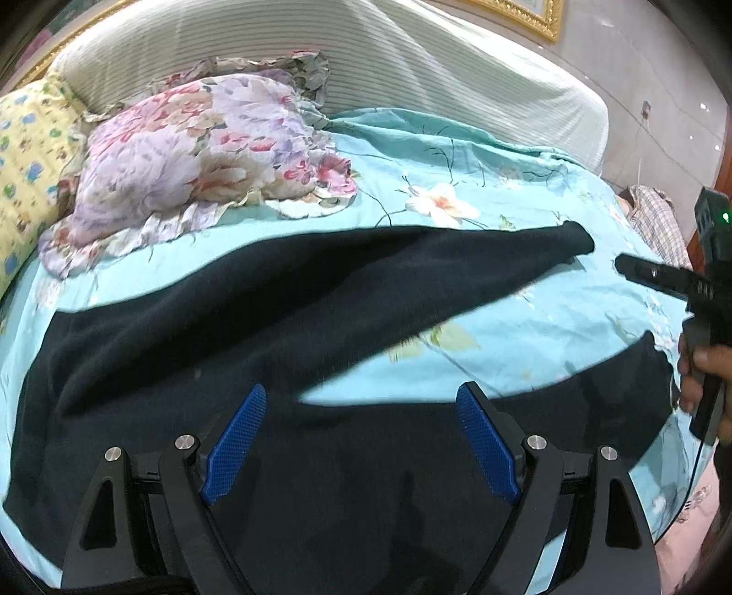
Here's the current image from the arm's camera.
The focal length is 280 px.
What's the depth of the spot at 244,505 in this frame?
Roughly 12.4 centimeters.
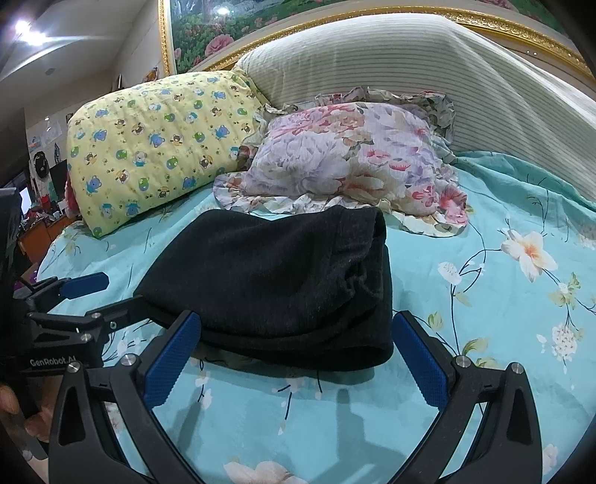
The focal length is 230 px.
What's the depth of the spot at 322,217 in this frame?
Roughly 18.8 centimeters.
